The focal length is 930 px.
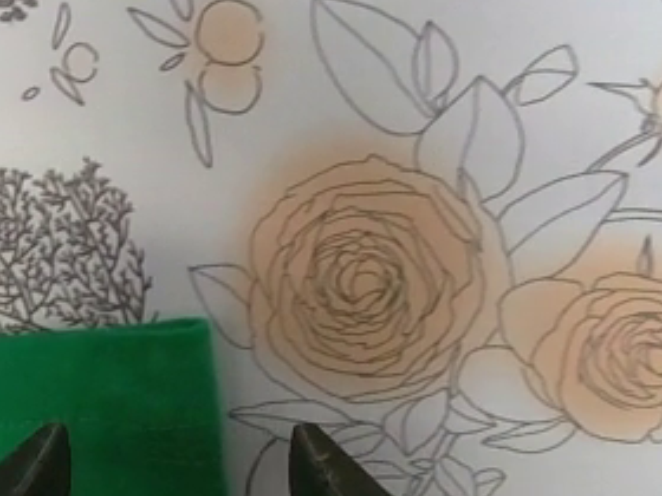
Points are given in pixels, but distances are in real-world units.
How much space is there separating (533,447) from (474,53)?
0.061m

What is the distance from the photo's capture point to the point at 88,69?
0.484 feet

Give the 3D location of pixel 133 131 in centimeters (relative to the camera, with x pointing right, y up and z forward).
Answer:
(-3.2, 1.9, 14.8)

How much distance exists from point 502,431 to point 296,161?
0.053m

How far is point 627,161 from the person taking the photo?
145 millimetres

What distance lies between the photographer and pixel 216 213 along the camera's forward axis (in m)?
0.149

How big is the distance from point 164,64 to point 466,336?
0.209 ft

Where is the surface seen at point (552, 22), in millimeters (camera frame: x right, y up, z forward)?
(31, 32, 143)

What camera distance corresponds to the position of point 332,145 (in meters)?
0.147

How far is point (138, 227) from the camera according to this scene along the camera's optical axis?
0.150 m

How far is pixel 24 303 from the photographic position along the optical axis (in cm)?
15.2

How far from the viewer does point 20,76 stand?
0.148 meters

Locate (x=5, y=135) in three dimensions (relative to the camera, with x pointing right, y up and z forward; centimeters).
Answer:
(-5.4, 1.9, 14.9)

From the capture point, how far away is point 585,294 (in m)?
0.148

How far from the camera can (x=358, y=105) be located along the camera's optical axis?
5.75 inches

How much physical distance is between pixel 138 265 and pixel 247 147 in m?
0.026

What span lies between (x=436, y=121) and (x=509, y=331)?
34mm

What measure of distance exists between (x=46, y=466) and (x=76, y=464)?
3.8cm
